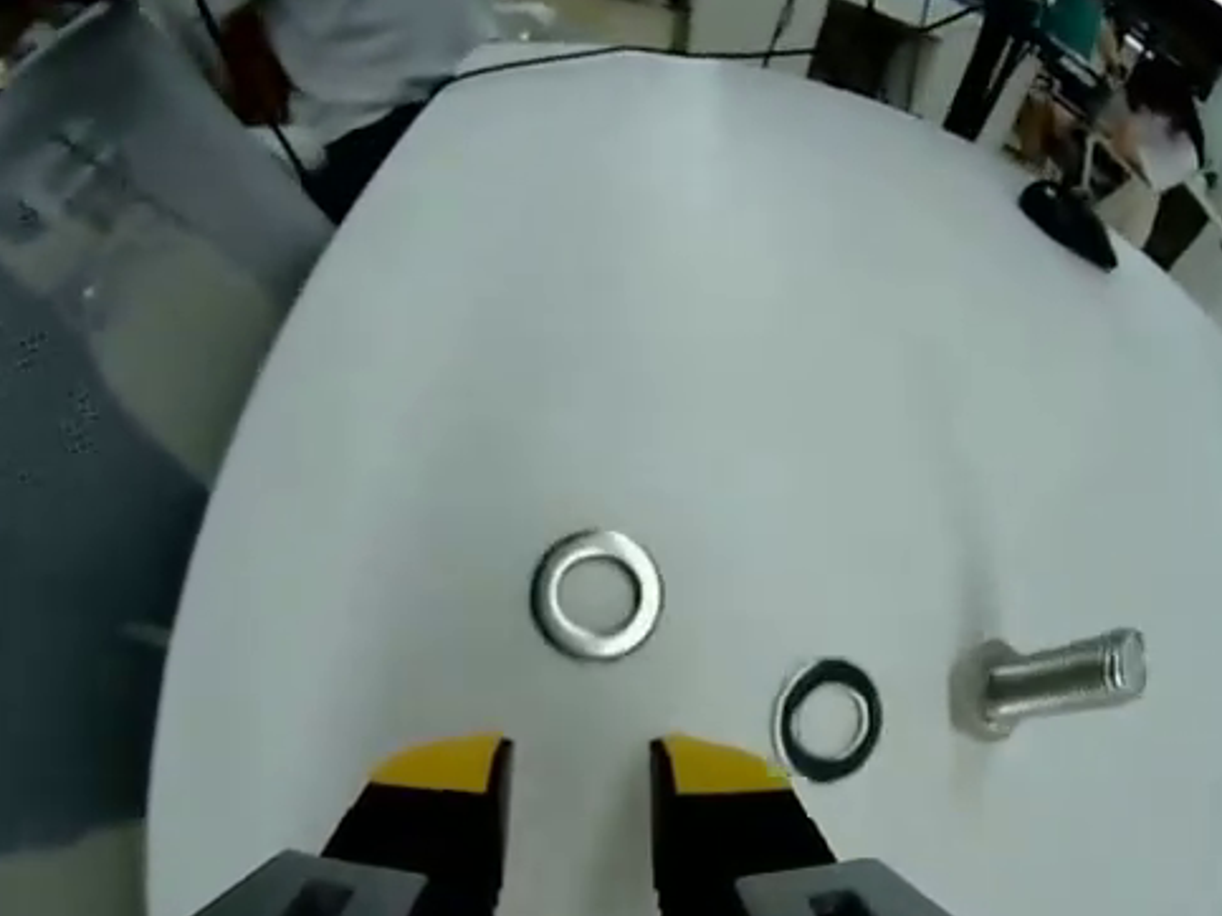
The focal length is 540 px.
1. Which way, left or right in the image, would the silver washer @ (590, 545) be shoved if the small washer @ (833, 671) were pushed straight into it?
Left
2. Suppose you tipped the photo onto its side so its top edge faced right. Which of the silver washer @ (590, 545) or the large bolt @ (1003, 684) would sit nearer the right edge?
The silver washer
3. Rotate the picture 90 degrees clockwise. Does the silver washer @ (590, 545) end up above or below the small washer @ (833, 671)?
Above
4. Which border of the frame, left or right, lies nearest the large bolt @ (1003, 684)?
Right
